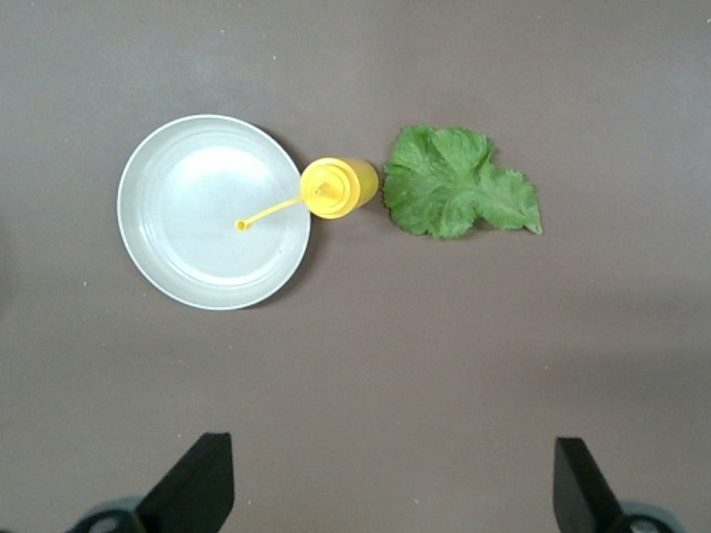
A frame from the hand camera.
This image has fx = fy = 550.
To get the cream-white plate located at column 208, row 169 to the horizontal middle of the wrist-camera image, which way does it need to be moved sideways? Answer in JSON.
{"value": "right"}
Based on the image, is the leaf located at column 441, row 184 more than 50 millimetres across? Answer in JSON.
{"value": true}
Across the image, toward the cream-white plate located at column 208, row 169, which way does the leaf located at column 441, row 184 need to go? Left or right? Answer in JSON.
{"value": "left"}
